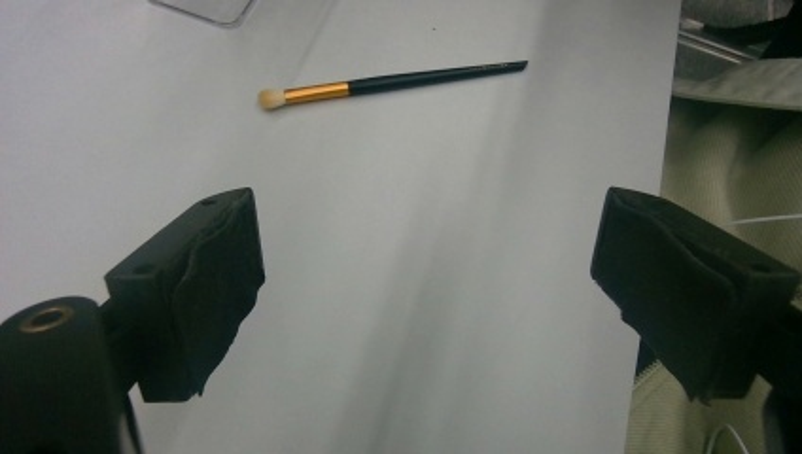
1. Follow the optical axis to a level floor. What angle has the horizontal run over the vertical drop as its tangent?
20°.
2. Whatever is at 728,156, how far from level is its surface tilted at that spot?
13°.
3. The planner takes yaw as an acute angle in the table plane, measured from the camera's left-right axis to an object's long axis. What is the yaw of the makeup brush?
14°.
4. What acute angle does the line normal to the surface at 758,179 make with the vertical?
79°.
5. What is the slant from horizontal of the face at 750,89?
48°.
